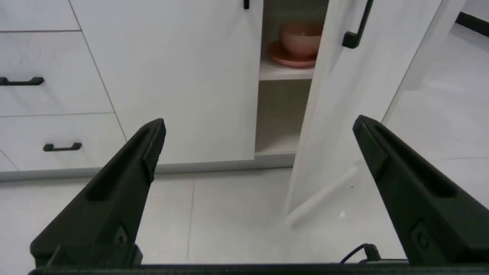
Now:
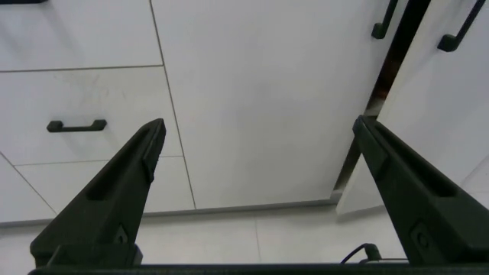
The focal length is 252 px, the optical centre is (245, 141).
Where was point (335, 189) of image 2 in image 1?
[257, 150]
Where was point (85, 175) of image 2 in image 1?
[34, 129]
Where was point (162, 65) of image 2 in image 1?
[80, 30]
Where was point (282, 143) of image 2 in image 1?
[195, 103]
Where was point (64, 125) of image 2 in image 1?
[8, 80]
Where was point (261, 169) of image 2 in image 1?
[183, 127]
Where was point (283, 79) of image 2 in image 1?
[180, 44]
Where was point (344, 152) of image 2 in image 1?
[253, 114]
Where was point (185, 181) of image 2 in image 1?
[120, 137]
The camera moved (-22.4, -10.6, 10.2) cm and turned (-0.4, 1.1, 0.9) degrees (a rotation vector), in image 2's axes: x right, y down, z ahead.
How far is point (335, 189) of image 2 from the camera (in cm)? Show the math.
Match in image 1: (257, 150)
Lens distortion: small
Without the rotation = (257, 150) rotated by (0.4, -1.1, -0.9) degrees = (252, 148)
Shift in x = 252 - 335 = -83 px
Pixels from centre = 252 - 245 = 7 px
Depth = (focal length * move right - pixels from centre * move ahead) / shift = (252 * (-22.4) - 7 * 10.2) / (-83) = (-5644.8 - 71.4) / (-83) = -5716.2 / (-83) = 68.9 cm
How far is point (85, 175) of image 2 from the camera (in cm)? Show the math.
Match in image 1: (34, 129)
Lens distortion: small
Without the rotation = (34, 129) rotated by (0.4, -1.1, -0.9) degrees = (25, 130)
Shift in x = 25 - 85 = -60 px
Pixels from centre = 25 - 245 = -220 px
Depth = (focal length * move right - pixels from centre * move ahead) / shift = (252 * (-22.4) - (-220) * 10.2) / (-60) = (-5644.8 - (-2244)) / (-60) = -3400.8 / (-60) = 56.7 cm
